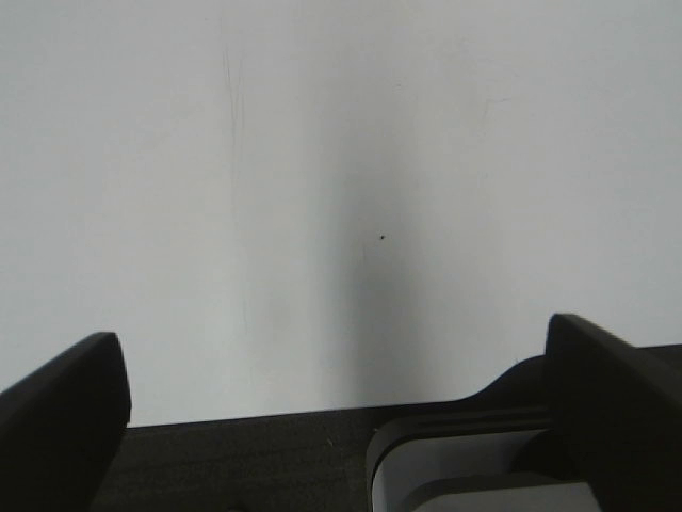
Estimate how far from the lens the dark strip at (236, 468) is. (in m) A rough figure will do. 0.84
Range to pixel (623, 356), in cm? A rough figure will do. 10
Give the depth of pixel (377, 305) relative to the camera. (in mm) 360
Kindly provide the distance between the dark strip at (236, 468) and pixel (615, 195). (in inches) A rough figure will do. 28
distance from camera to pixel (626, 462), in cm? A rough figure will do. 9
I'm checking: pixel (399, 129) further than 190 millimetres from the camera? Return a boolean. True
